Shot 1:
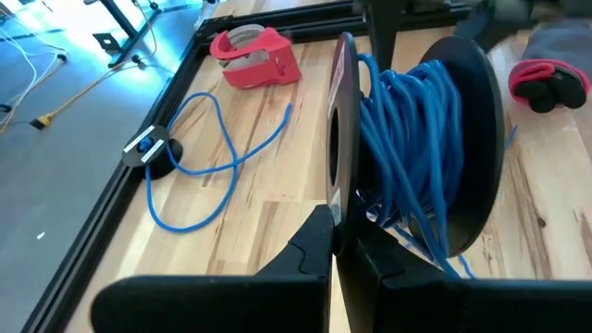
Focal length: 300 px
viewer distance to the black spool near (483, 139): 0.097 meters
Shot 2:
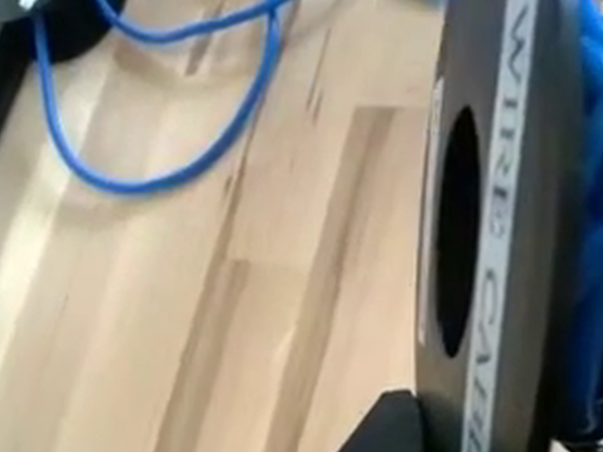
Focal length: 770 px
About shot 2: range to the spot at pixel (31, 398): 0.313 meters
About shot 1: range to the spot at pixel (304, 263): 0.064 meters
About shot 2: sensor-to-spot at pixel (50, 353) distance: 0.319 meters
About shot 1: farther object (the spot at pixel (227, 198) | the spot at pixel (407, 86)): The spot at pixel (227, 198)
